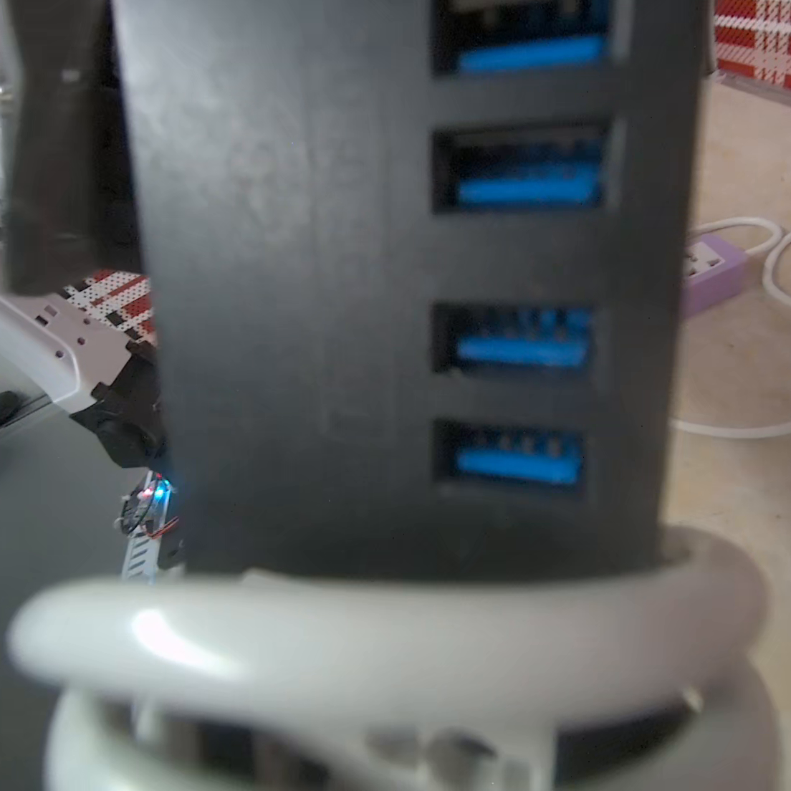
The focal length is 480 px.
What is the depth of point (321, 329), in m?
0.051
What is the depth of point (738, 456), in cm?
33.2
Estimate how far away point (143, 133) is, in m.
0.052
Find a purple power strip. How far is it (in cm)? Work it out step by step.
Position in the image: (712, 261)
Opposite edges: (714, 304), (715, 235)
Size in the image = sqrt((715 - 714)^2 + (304 - 235)^2) = 69 px
True size: about 6.0 cm
Distance = focal length * true size / size in the image = 480 * 6.0 / 69 = 41.7 cm
